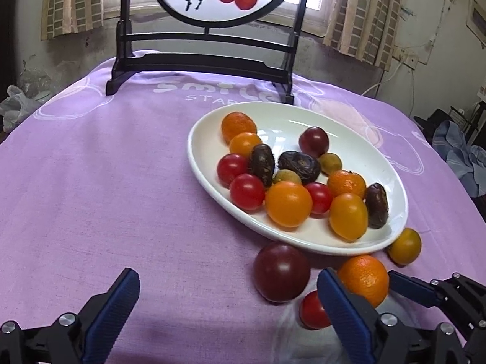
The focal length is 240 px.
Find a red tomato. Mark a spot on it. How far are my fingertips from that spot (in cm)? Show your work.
Where the fingertips would meet: pixel (227, 269), depth: about 13.1 cm
Red tomato: pixel (247, 188), depth: about 18.7 cm
Ahead = object depth - fingertip depth = 18.7 - 13.1 = 5.6 cm
Right of the fingertips: about 1.5 cm
Down from the fingertips: about -5.0 cm
Distance = sqrt(ahead^2 + right^2 + down^2) = sqrt(5.6^2 + 1.5^2 + (-5.0)^2) = 7.7 cm
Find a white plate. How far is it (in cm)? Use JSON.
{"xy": [281, 124], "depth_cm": 31.2}
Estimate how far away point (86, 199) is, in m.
0.193
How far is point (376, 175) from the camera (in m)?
0.264
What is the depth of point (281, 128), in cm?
30.9
